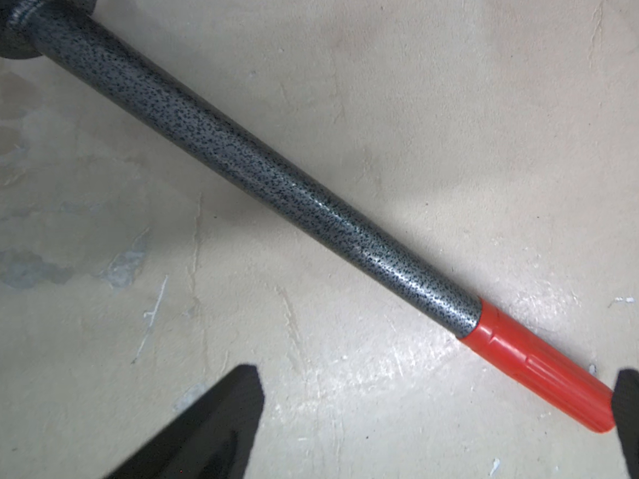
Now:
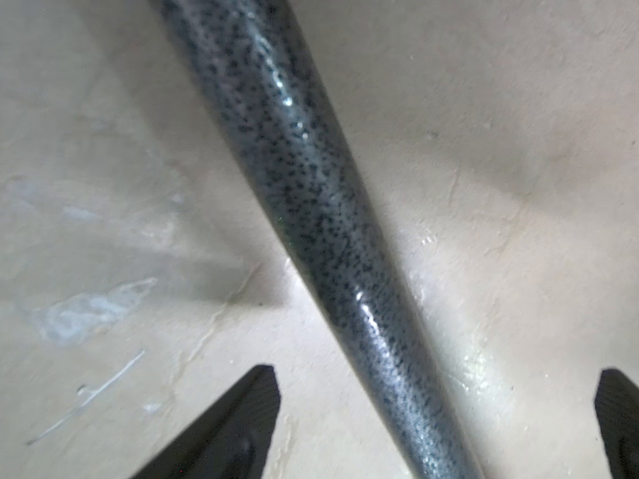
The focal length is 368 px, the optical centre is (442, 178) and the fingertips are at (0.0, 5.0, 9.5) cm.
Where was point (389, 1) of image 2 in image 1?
[186, 25]
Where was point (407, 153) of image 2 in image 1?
[244, 89]
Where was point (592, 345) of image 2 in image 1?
[466, 146]
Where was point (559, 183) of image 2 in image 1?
[351, 56]
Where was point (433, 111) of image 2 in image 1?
[244, 61]
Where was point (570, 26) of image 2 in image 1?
out of view
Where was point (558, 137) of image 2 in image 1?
[328, 32]
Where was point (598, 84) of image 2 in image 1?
out of view
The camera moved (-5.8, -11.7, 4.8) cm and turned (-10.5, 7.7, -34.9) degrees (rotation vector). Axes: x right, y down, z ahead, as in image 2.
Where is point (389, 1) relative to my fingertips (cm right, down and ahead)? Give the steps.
Match in image 1: (186, 25)
Lens distortion: small
Corrected for the turn = (186, 25) rotated by (10.5, -7.7, 34.9) degrees = (259, -252)
Parallax in y = -252 - 1 = -253 px
Pixels from centre = -252 - 178 = -430 px
Depth = (focal length × move down - pixels from centre × move ahead) / parallax = (368 × (-11.7) - (-430) × 4.8) / (-253) = (-4305.6 - (-2064)) / (-253) = -2241.6 / (-253) = 8.9 cm
Right of the camera ≈ -1.3 cm
Down from the camera ≈ -4.0 cm
Offset = (right, down, depth) - fingertips = (-1.3, -4.0, 8.9) - (0.0, 5.0, 9.5) = (-1.3, -9.0, -0.6) cm
Between the fingers? no
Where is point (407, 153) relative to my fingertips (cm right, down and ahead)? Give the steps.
Match in image 1: (244, 89)
Lens distortion: small
Corrected for the turn = (244, 89) rotated by (10.5, -7.7, 34.9) degrees = (282, -128)
Parallax in y = -128 - 153 = -281 px
Pixels from centre = -128 - 178 = -306 px
Depth = (focal length × move down - pixels from centre × move ahead) / parallax = (368 × (-11.7) - (-306) × 4.8) / (-281) = (-4305.6 - (-1468.8)) / (-281) = -2836.8 / (-281) = 10.1 cm
Right of the camera = (x - centre x) × depth / focal length = (407 - 442) × 10.1 / 368 = -1.0 cm
Down from the camera = (y - centre y) × depth / focal length = (153 - 178) × 10.1 / 368 = -0.7 cm
Offset = (right, down, depth) - fingertips = (-1.0, -0.7, 10.1) - (0.0, 5.0, 9.5) = (-1.0, -5.7, 0.6) cm
Between the fingers? no
